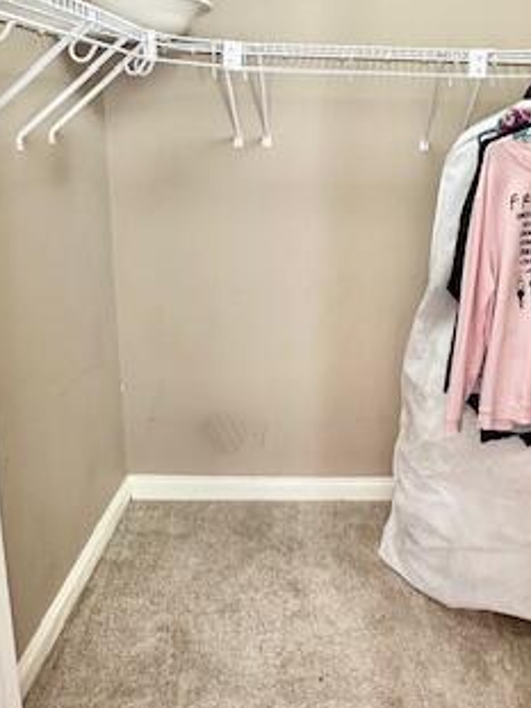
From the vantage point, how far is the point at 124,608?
2159 millimetres

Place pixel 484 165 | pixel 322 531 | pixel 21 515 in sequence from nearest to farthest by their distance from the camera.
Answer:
pixel 484 165 < pixel 21 515 < pixel 322 531

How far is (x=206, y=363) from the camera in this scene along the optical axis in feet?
7.91

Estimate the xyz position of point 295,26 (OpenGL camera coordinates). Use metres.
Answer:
(0.10, 1.09, -1.92)

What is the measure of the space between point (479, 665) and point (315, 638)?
474mm

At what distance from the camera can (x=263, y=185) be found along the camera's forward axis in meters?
2.14

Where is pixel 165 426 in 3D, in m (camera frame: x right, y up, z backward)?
(-0.36, -0.25, -2.53)

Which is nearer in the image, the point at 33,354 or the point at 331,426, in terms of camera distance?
the point at 33,354

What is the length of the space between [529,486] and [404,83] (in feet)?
4.36

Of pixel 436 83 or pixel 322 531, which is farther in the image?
pixel 322 531

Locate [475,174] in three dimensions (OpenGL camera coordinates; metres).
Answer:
(0.59, 0.51, -1.63)

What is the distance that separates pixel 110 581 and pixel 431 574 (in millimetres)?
1035

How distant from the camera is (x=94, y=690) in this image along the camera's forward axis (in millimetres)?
1903

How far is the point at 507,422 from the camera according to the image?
166 centimetres

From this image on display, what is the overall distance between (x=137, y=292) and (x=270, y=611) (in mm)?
1146

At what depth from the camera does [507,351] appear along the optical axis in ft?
5.30

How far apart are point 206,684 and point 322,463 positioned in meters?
0.87

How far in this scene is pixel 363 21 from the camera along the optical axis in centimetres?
189

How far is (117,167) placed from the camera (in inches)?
85.9

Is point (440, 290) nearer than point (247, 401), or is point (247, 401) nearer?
point (440, 290)

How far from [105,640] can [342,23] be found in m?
2.02

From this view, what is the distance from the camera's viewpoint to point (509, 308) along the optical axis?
1584mm

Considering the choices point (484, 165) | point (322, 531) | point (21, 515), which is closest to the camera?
point (484, 165)
